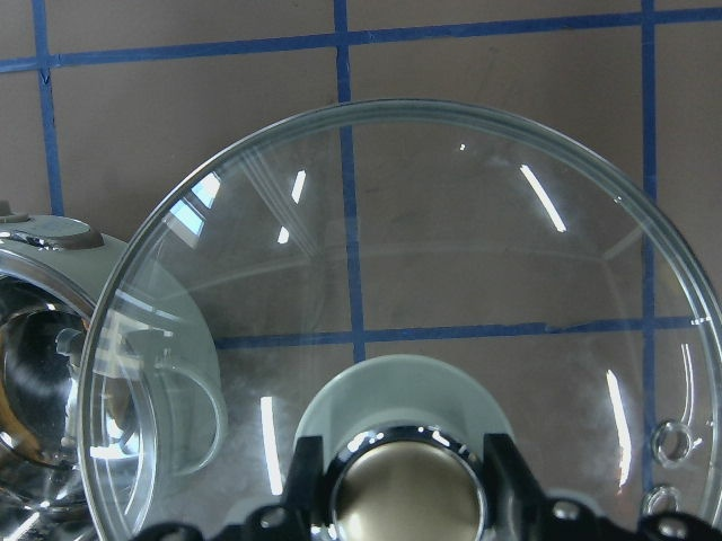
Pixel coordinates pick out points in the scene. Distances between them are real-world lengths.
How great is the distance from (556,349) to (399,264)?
155mm

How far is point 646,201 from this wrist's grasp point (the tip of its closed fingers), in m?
0.12

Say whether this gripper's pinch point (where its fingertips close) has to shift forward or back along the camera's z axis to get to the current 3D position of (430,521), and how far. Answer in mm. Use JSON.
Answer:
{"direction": "back", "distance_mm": 31}

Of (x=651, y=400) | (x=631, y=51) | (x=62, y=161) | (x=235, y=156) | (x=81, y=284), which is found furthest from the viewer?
(x=62, y=161)

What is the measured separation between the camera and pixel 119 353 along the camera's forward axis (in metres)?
0.20

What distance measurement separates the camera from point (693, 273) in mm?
183

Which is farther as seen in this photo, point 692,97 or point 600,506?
point 692,97

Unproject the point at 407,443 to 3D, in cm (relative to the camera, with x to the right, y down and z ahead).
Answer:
(1.0, 4.4, 13.1)

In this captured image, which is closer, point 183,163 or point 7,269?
point 7,269

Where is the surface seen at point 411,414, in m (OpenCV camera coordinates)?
(0.012, 0.040, 0.142)

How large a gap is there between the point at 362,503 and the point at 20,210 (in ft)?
1.41

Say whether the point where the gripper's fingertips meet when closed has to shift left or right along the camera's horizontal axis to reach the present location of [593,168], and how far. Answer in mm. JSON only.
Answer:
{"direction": "right", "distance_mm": 70}

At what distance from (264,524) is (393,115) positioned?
0.14 meters

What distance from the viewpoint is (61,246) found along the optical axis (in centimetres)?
32.7

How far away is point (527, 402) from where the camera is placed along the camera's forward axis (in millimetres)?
417

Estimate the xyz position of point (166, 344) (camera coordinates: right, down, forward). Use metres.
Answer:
(-0.087, 0.033, 0.225)

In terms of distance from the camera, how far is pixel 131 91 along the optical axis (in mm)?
417

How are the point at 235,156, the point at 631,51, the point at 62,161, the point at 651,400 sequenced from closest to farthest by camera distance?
the point at 235,156
the point at 651,400
the point at 631,51
the point at 62,161

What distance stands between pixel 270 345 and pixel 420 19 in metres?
0.27

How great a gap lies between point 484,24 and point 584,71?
0.09 metres

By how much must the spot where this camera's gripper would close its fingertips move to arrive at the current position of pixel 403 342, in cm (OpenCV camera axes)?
(1.8, 0.2, 26.9)

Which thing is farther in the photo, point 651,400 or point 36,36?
point 36,36

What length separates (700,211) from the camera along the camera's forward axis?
410 millimetres

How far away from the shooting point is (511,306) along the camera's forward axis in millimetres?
423

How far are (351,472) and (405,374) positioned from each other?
0.03 metres

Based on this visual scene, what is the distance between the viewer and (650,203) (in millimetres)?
183

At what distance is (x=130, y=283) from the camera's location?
198 millimetres
